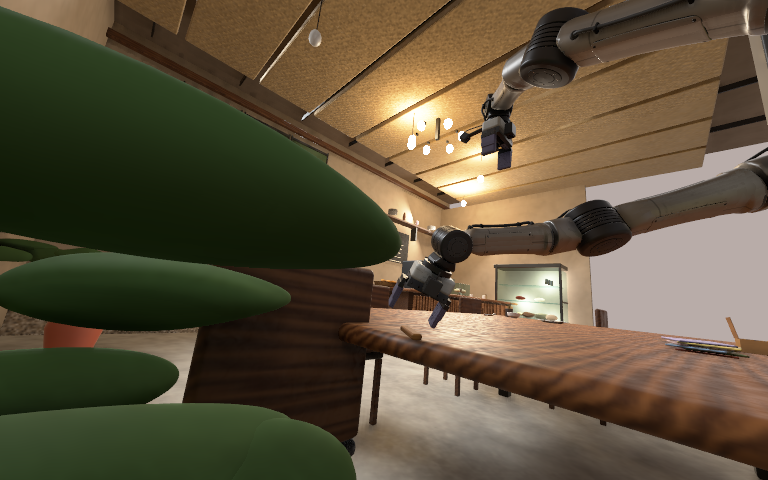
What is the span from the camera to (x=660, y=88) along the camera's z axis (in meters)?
3.948

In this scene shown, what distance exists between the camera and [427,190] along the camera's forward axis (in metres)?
9.444

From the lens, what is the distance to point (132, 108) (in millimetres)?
104

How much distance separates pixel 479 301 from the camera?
3.069m

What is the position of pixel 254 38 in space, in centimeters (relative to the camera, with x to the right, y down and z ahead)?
(-178.8, -278.2, 377.8)

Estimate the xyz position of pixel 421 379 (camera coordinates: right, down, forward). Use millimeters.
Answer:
(425, 1581, 3102)

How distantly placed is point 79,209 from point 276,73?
524.9 cm

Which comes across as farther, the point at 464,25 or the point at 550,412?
the point at 464,25

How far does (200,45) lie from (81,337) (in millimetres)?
4001

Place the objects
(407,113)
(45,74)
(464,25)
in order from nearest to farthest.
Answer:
(45,74) < (464,25) < (407,113)

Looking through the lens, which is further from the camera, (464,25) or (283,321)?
(464,25)

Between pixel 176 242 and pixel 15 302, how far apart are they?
1.167ft

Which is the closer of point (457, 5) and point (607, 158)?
point (457, 5)

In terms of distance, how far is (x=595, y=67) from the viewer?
371.6 centimetres

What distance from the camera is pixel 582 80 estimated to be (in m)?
3.970

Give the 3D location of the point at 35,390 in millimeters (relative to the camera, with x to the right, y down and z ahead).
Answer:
(-328, 142, 257)

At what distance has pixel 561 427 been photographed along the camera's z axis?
2158mm

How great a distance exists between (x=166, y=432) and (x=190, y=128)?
8.29 inches

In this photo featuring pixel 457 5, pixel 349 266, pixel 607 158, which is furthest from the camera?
pixel 607 158

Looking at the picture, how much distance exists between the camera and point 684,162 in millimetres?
5674

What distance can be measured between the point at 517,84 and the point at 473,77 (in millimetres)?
4173

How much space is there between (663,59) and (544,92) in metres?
1.319

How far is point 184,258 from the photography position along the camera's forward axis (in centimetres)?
16.9
